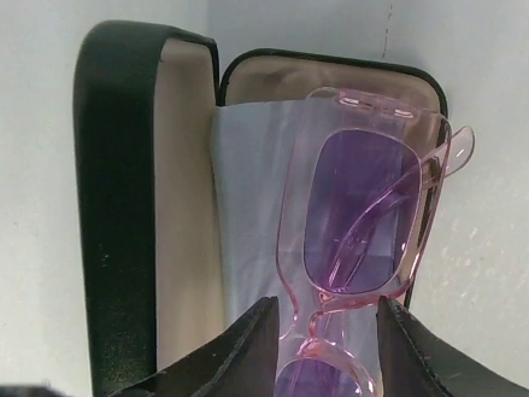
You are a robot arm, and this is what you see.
How much do the fingers need to go left or right to get in line with the case at [150, 91] (cm)? Leave out the unit. Positive means right. -2.9
What depth would a depth sensor at the camera report for the case at [150, 91] (cm)? Leave out the unit. 7.9
